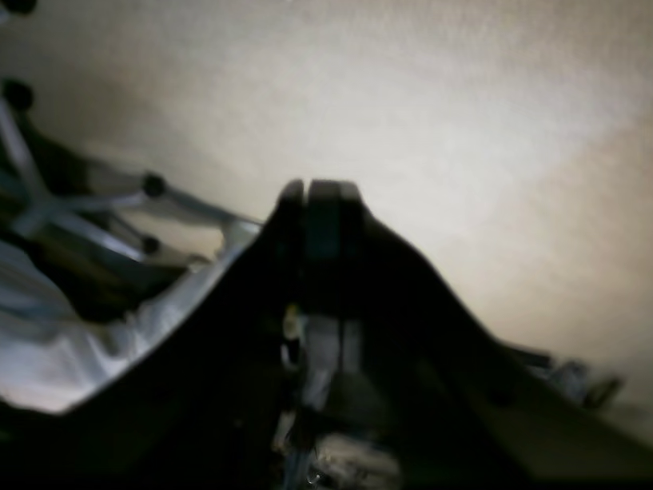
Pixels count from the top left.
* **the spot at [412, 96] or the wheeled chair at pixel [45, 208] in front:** spot at [412, 96]
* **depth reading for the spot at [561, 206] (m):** 0.908
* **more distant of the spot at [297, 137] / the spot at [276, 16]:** spot at [297, 137]
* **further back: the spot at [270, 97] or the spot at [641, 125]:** spot at [270, 97]
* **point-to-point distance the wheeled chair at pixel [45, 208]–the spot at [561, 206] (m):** 1.438
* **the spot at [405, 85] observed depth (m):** 0.813
